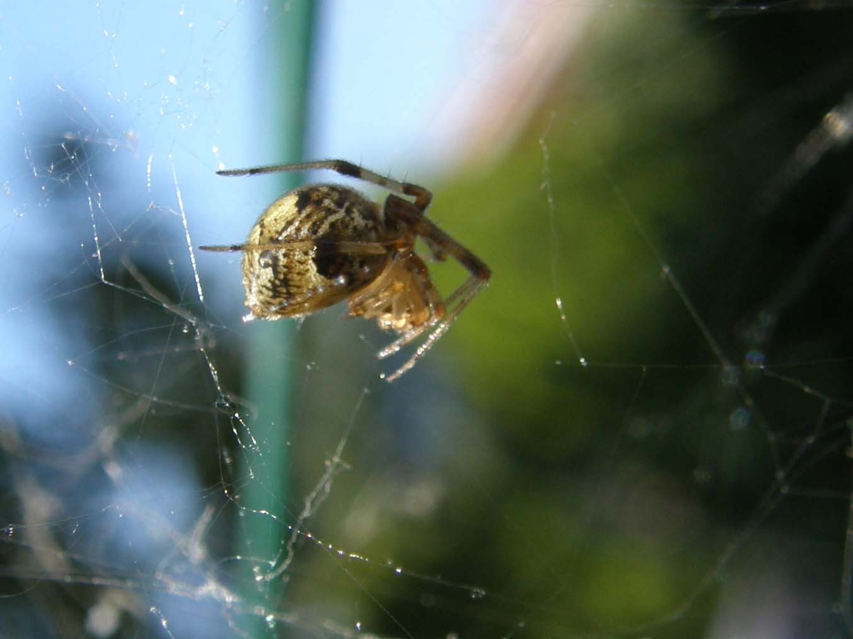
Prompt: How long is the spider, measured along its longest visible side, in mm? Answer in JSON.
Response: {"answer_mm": 11}

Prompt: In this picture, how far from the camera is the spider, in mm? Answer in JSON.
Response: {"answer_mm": 44}

